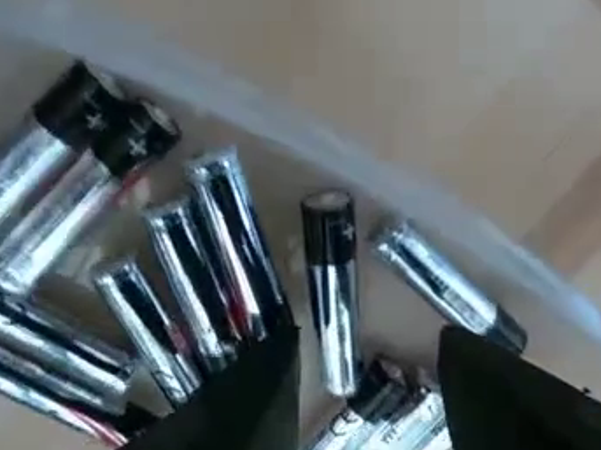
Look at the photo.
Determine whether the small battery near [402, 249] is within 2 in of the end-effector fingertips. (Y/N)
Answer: Y.
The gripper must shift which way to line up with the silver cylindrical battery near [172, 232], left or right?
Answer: left
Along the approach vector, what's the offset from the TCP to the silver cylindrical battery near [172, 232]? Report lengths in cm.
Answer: 0.7
